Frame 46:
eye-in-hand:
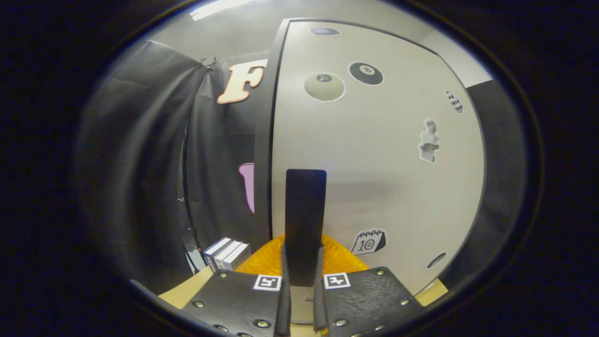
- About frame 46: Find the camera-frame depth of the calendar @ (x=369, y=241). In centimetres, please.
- roughly 14.8 cm
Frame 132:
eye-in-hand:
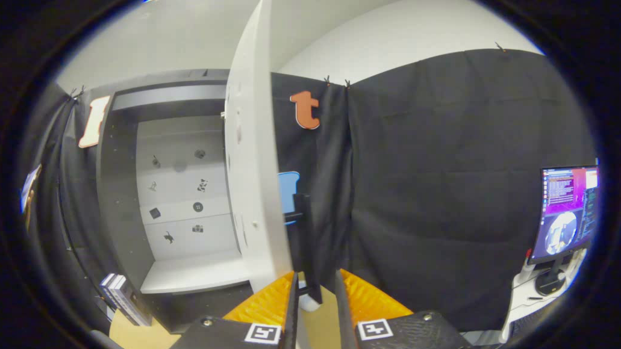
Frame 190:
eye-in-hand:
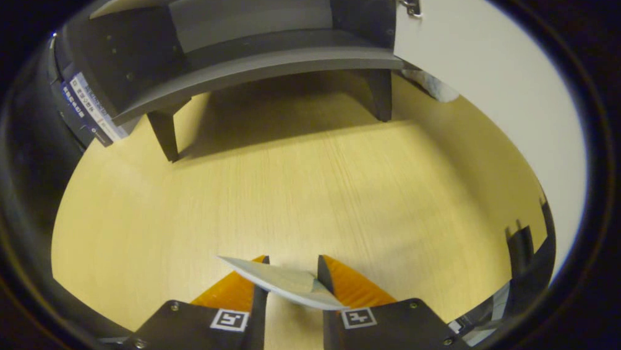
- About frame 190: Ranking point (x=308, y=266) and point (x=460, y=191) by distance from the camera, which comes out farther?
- point (x=460, y=191)
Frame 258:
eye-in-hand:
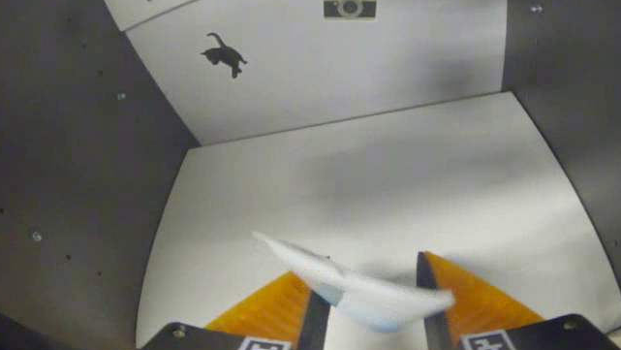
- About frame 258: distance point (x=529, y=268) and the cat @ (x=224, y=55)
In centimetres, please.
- roughly 32.0 cm
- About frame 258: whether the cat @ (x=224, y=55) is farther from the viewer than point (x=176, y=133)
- no
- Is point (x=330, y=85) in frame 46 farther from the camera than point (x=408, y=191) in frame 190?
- no
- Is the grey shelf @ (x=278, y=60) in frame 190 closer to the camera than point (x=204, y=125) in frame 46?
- yes
